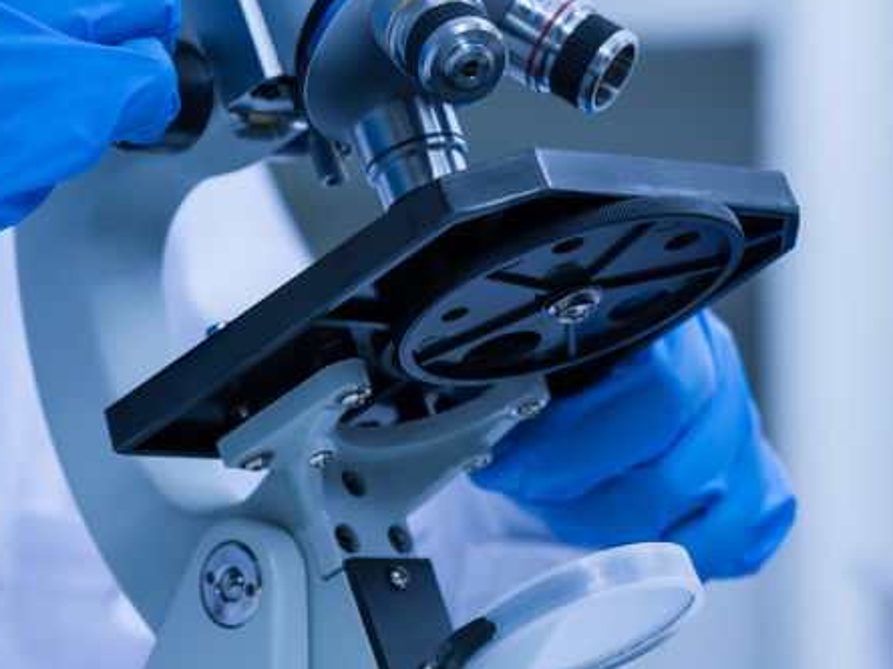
Between the spot at pixel x=3, y=155 and the spot at pixel x=721, y=487, the lens is nearest to the spot at pixel x=3, y=155.
The blue nitrile glove seen at x=656, y=457 sits 52.8 cm from the camera.
The blue nitrile glove seen at x=656, y=457 and the spot at pixel x=674, y=505 sit about 1.8 cm from each other.
Looking at the spot at pixel x=361, y=565 and the spot at pixel x=674, y=505, what sits nearer the lens is the spot at pixel x=361, y=565.
The Euclidean distance from the spot at pixel x=3, y=155 to the spot at pixel x=361, y=565 measures 10.1 cm.
